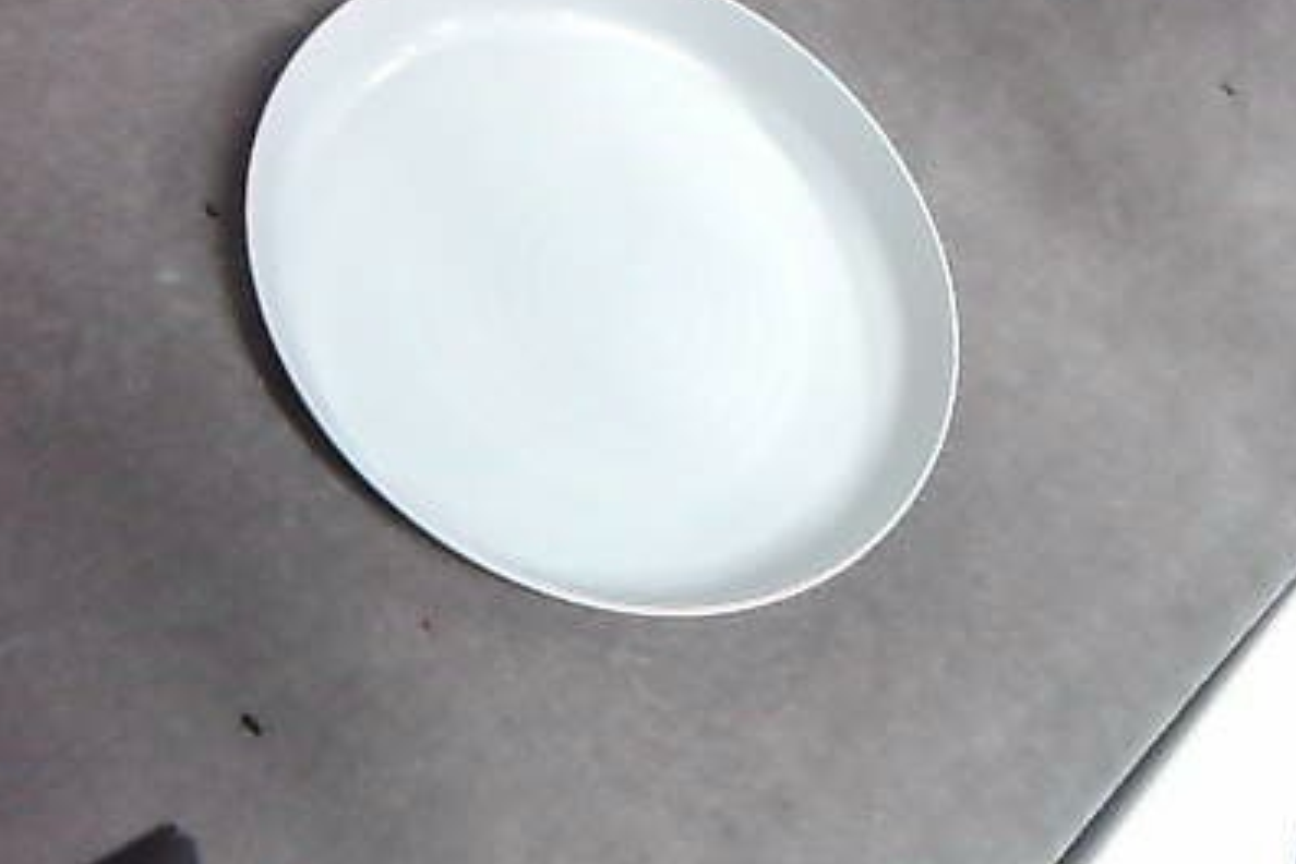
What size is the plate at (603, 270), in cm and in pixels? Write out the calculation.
Physical size ≈ 18.8 cm
Edge pixels: (286, 69), (918, 491)
Apparent size = √((918 - 286)² + (491 - 69)²) = 760 px
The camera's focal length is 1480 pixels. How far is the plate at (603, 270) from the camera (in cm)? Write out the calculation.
Depth = focal length × physical size / apparent size = 1480 × 18.8 / 760 = 36.6 cm
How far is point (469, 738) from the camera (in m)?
0.33
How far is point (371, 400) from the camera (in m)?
0.35
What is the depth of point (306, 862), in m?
0.31
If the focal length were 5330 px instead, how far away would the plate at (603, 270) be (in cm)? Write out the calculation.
Depth = focal length × physical size / apparent size = 5330 × 18.8 / 760 = 131.8 cm
